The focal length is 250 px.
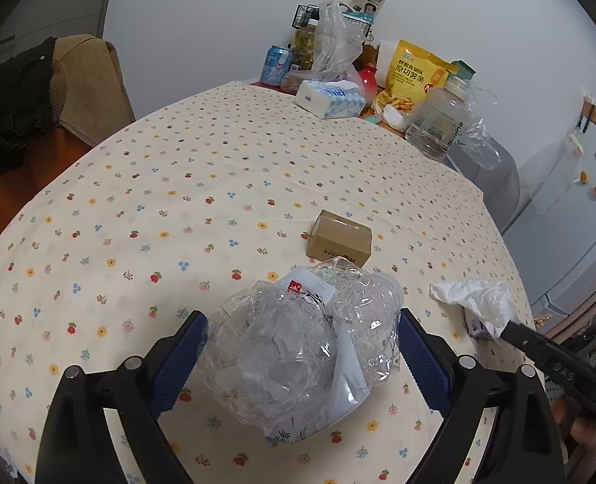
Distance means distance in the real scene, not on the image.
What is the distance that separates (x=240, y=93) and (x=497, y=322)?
573 mm

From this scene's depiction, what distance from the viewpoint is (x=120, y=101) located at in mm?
327

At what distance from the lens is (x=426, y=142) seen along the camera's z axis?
514 mm

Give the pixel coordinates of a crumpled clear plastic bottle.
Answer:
(299, 348)

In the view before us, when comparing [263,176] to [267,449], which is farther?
[263,176]

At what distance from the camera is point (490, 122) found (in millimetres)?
747

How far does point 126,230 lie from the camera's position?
16.0 centimetres

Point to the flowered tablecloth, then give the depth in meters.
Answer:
[159, 212], 0.182 meters

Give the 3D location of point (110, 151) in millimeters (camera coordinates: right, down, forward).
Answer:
(-216, -105, 208)

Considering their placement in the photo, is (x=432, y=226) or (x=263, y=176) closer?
(x=263, y=176)

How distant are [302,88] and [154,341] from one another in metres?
0.503

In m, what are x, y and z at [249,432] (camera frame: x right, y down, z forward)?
(-0.026, 0.103, 0.102)

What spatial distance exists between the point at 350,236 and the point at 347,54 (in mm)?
588

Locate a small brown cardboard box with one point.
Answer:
[338, 244]

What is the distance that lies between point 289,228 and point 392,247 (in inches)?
4.28

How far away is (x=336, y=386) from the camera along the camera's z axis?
8.6 cm

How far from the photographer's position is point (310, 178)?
10.96 inches

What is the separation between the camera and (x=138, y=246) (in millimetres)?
156

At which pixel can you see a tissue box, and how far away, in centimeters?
(329, 97), 41.4 centimeters

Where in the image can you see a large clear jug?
[439,120]

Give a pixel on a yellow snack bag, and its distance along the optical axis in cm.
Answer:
[413, 81], 59.5 cm

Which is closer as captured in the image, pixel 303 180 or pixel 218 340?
pixel 218 340

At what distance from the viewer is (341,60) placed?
508 mm
